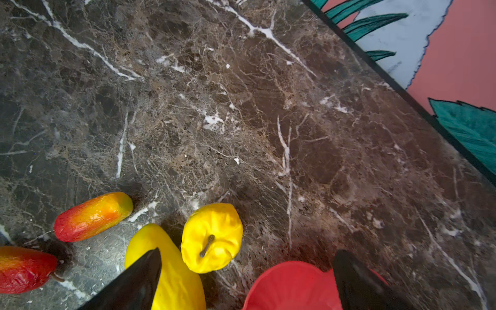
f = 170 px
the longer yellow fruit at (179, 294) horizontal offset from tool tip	2.6 inches left
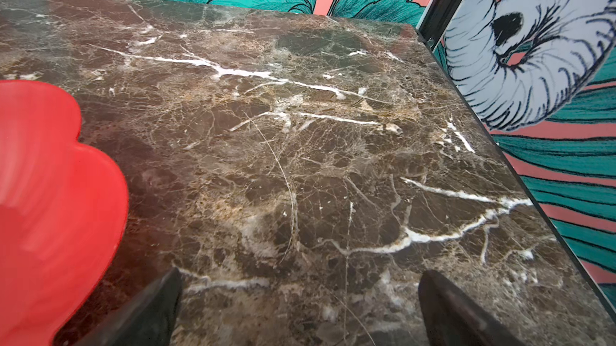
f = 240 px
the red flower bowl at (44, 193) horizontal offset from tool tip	6.1 inches left
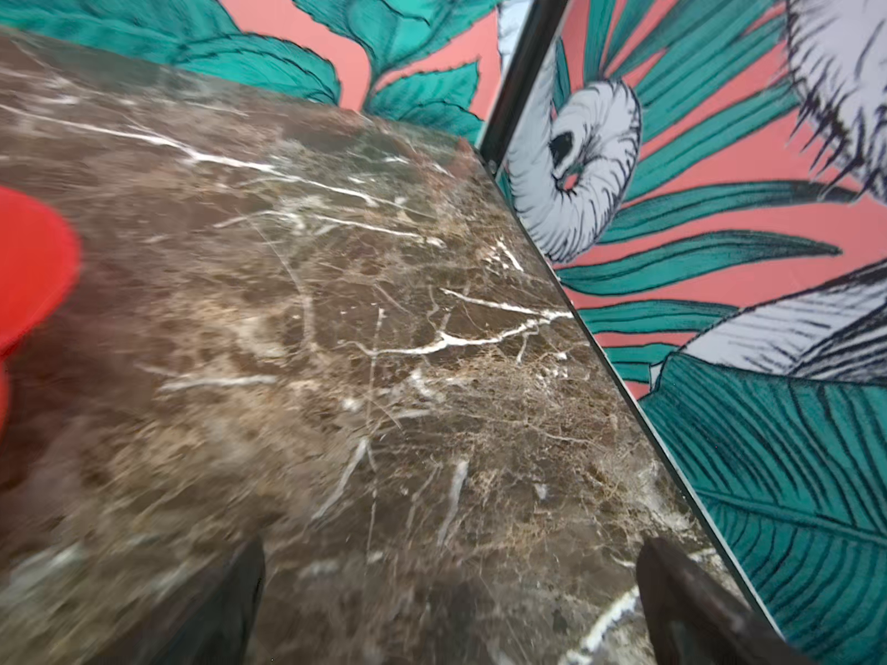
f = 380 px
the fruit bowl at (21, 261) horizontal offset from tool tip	6.4 inches left
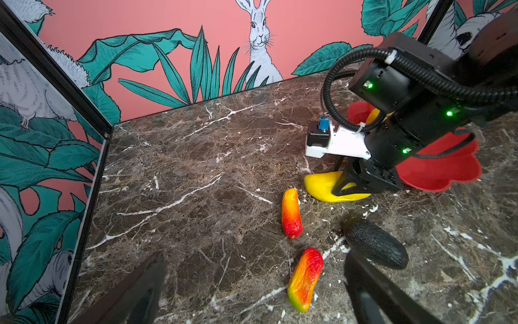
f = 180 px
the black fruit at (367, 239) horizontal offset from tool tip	7.0 inches right
